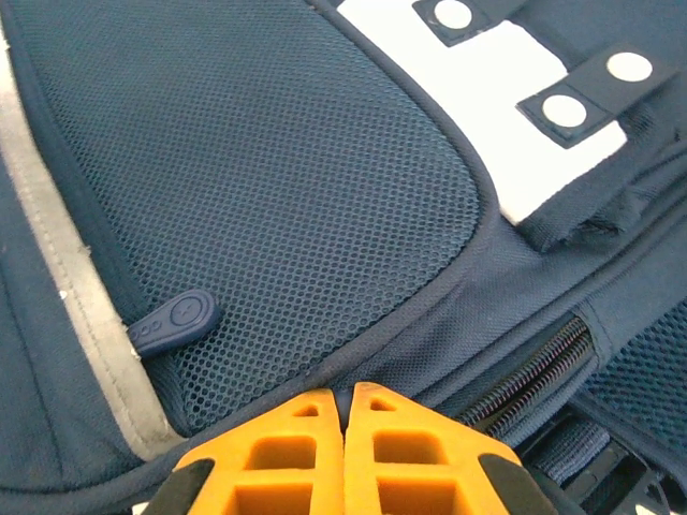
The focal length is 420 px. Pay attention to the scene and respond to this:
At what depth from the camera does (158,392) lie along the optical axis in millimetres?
94

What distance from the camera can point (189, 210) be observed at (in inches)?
4.50

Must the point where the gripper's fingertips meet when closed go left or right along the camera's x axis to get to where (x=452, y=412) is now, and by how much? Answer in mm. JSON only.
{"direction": "right", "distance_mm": 28}

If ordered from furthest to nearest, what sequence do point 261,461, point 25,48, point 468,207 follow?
point 25,48 → point 468,207 → point 261,461

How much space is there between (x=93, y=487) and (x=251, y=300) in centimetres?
5.1

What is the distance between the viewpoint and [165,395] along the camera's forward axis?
0.307 ft

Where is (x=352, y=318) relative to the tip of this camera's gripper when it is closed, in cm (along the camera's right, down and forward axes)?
(0.2, -1.9, 0.5)

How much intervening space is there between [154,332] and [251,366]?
0.081 feet

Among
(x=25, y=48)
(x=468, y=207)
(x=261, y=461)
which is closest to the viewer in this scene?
(x=261, y=461)

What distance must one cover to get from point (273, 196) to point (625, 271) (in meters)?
0.11

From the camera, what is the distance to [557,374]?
0.364 ft

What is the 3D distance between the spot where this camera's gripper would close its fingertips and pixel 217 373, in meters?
0.03

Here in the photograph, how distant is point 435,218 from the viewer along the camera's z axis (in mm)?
109

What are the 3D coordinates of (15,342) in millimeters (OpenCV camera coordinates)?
(-81, 22, 104)

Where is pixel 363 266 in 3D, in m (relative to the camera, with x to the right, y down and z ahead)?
(0.006, 0.003, 0.105)

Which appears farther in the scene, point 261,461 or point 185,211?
point 185,211

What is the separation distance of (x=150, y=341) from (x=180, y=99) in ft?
0.25

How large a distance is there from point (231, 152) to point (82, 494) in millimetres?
90

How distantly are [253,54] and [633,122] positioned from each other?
13.1 centimetres

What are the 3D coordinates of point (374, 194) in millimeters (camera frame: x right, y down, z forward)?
(9, -16, 113)

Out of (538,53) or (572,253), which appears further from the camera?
(538,53)

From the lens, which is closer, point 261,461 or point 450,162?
point 261,461

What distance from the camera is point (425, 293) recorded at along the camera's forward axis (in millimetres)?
100

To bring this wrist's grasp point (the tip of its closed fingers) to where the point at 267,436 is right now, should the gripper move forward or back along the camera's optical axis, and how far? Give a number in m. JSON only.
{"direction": "back", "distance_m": 0.023}

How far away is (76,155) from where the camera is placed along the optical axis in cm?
12.3

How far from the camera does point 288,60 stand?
0.441ft

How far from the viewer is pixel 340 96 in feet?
0.42
